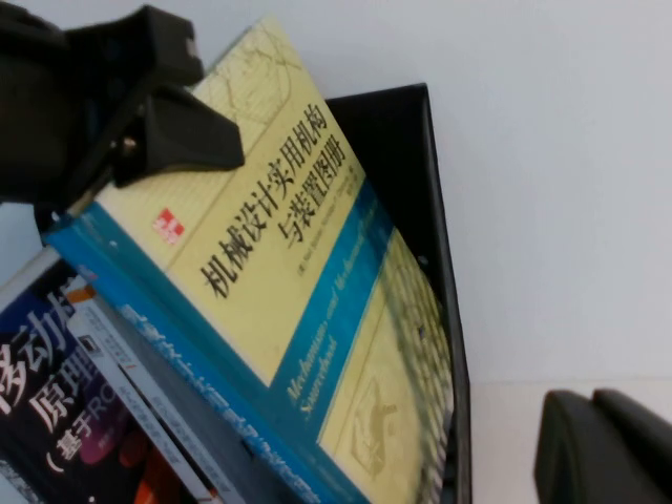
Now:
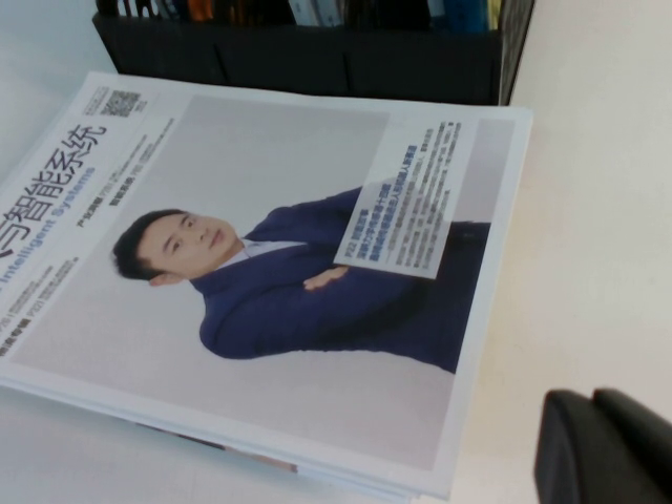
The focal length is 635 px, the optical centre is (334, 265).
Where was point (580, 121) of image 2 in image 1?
out of view
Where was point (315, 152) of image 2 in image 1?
out of view
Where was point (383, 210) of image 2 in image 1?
out of view
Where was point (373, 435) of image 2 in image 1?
out of view
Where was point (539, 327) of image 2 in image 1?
out of view
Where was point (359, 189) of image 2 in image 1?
out of view
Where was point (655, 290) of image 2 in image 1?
out of view
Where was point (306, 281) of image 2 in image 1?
out of view
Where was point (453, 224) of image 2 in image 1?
out of view
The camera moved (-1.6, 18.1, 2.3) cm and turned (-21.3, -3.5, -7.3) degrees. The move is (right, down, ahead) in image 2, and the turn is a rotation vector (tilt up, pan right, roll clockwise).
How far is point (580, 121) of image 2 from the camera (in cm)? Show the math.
Same point in image 1: out of view, so can't triangulate
Depth ≈ 40.7 cm
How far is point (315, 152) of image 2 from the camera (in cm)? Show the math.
Same point in image 1: out of view, so can't triangulate
Depth ≈ 36.3 cm
